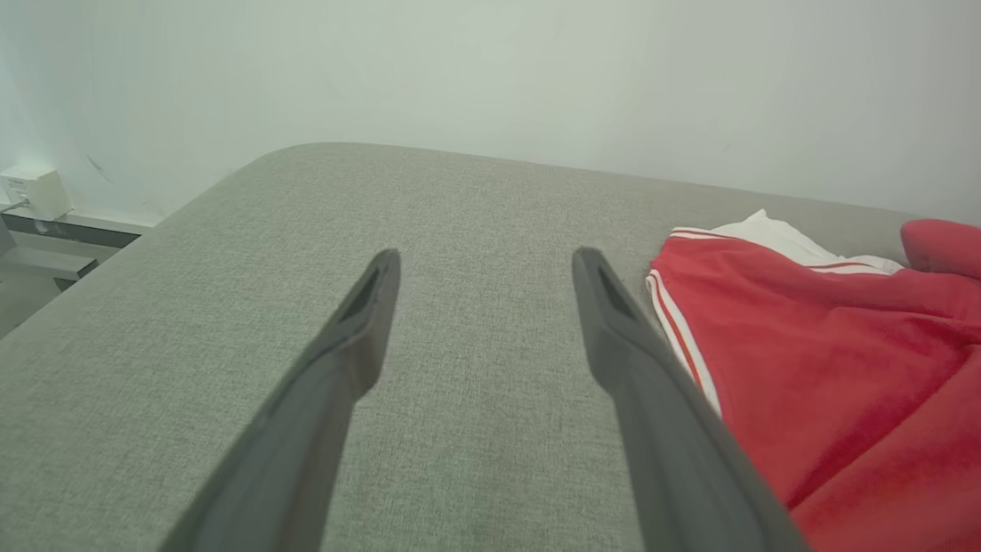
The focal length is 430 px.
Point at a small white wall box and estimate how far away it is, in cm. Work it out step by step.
Pixel: (36, 190)
Endpoints: (24, 166), (51, 221)
Size in the image = sqrt((51 - 24)**2 + (221 - 166)**2) = 61 px
Real size ~ 10.8 cm
Depth = focal length * real size / size in the image = 430 * 10.8 / 61 = 76.1 cm
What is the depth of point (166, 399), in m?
0.209
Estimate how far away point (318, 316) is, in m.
0.254
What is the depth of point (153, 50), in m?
0.631
